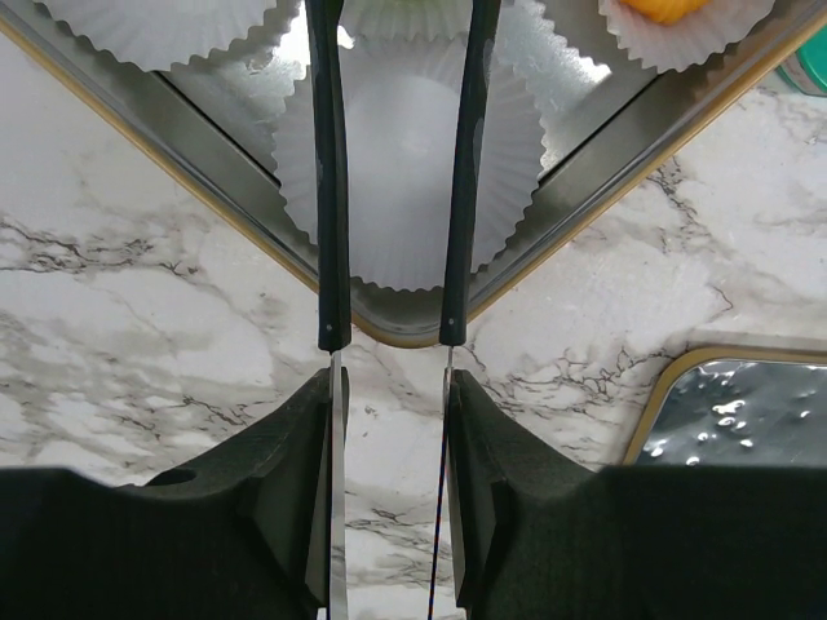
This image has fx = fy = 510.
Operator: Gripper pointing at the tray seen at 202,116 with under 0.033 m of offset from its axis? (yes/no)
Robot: no
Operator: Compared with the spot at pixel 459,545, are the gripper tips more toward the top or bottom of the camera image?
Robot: top
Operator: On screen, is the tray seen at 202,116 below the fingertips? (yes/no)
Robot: no
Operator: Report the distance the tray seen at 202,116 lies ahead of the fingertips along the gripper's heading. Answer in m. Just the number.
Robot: 0.081
